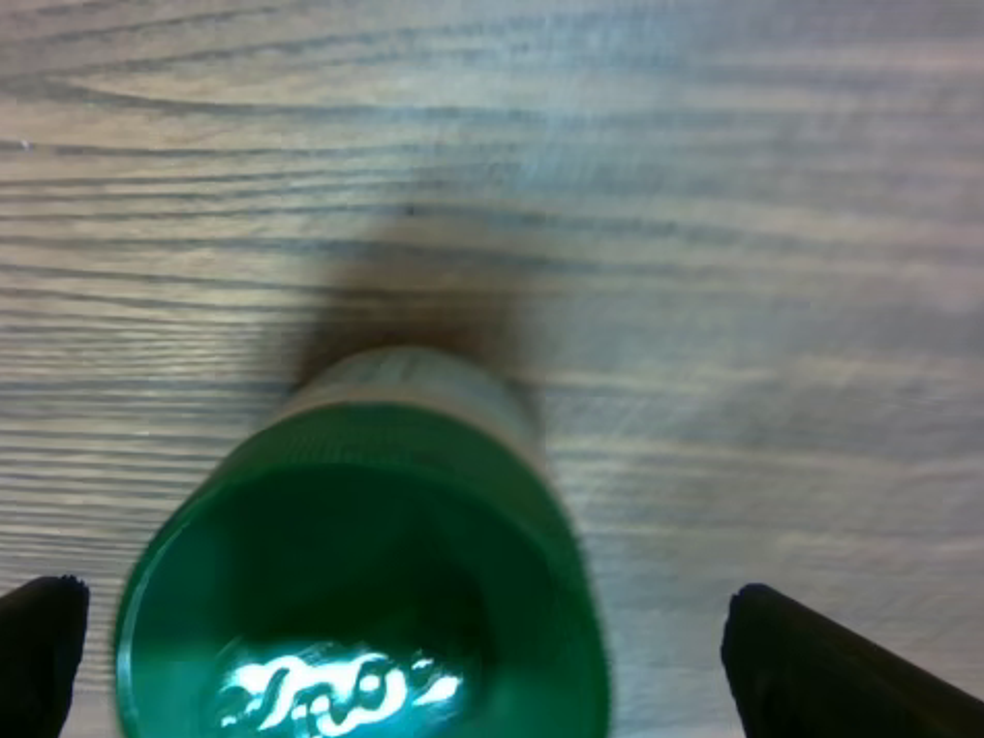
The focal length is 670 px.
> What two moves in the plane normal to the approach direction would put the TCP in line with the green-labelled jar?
The planar move that aligns the end effector with the green-labelled jar is 0.6cm to the left and 0.8cm up.
